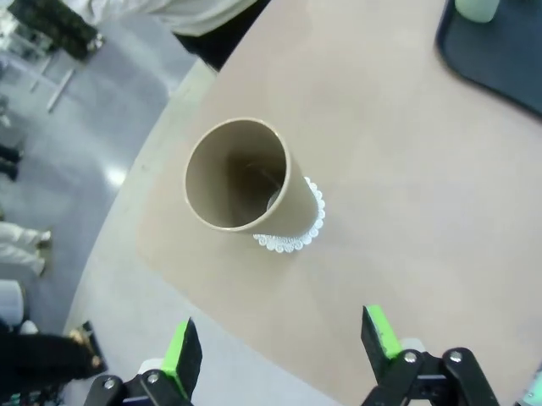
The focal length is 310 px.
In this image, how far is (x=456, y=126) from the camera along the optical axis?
0.316m

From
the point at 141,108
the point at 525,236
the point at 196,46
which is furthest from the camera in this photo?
the point at 141,108

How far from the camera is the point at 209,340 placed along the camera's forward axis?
127.3cm

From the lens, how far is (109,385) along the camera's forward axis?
7.6 centimetres

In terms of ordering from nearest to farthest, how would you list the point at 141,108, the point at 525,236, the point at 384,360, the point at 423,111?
1. the point at 384,360
2. the point at 525,236
3. the point at 423,111
4. the point at 141,108

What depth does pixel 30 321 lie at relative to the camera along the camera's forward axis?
1789 mm

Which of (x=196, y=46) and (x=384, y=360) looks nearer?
(x=384, y=360)

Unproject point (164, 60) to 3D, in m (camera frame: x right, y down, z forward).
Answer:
(-0.699, -0.972, 1.804)

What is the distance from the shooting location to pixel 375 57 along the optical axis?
0.368m

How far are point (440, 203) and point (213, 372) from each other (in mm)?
1282

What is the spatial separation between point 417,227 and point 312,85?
8.96 inches

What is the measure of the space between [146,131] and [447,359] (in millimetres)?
1855

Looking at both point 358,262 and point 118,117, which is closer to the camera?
point 358,262

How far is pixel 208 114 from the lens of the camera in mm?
438

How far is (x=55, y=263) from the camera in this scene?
5.816ft

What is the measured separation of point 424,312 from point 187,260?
30.4 centimetres

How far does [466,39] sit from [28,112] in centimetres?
375.3

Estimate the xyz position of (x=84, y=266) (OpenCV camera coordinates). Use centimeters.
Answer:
(-116.0, 37.5, 165.2)

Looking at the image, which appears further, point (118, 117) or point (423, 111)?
point (118, 117)

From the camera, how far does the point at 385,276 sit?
315mm

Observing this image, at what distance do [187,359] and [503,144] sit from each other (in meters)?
0.391

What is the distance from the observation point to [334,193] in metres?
0.352

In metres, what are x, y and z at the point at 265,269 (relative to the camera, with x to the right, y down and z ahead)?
(-0.005, 0.076, 0.362)
